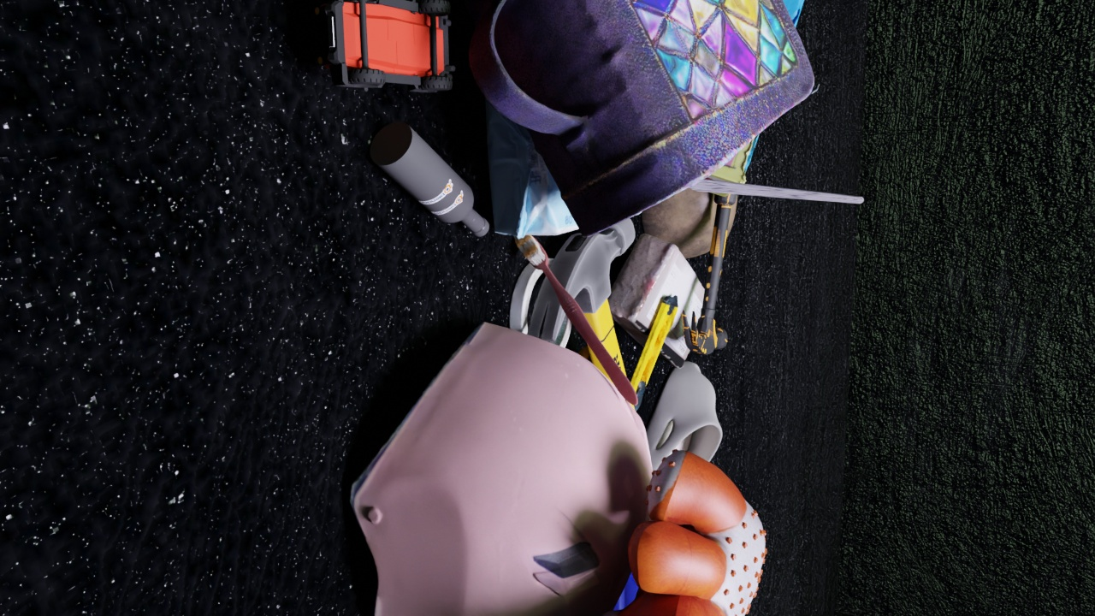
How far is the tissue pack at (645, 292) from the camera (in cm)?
85.6
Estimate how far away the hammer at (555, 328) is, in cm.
72.5
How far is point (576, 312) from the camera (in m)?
0.56
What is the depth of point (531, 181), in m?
0.58
